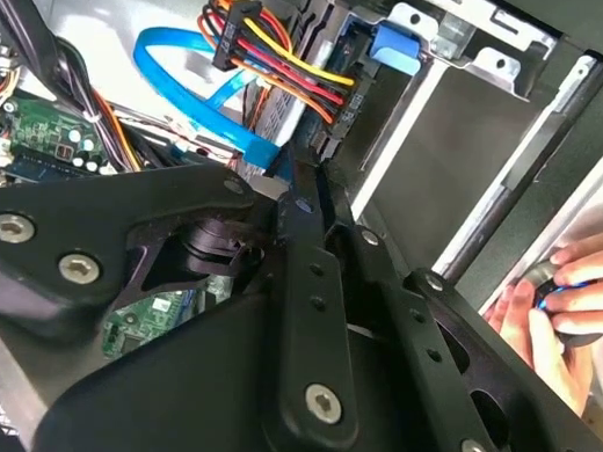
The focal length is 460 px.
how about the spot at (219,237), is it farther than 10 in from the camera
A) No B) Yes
A
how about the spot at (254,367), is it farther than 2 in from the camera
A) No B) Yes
B
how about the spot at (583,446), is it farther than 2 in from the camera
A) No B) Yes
B
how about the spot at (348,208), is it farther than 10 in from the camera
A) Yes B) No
B
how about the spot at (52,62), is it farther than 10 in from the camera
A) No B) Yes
A
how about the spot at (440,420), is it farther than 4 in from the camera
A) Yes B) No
B
